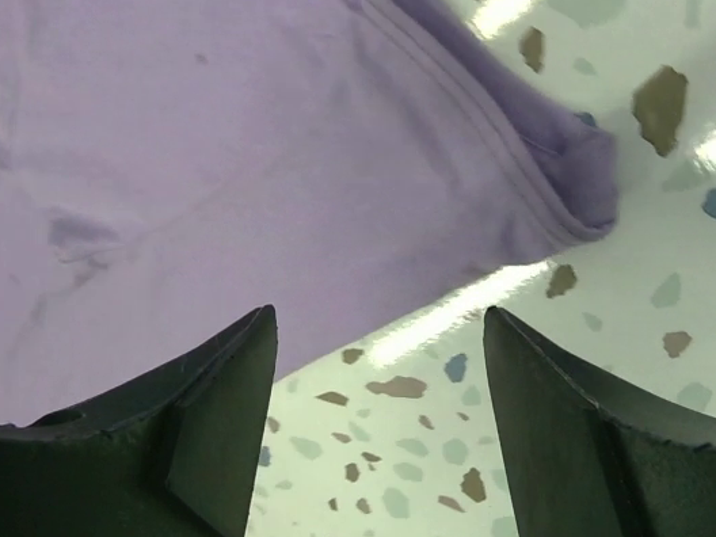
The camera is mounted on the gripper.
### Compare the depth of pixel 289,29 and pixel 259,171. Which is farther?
pixel 259,171

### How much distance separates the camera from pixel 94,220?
about 296 millimetres

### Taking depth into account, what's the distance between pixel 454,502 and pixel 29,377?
about 322 millimetres

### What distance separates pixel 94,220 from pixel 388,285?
about 174 millimetres

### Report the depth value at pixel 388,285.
about 228 millimetres

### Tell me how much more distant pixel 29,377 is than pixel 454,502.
about 138 millimetres

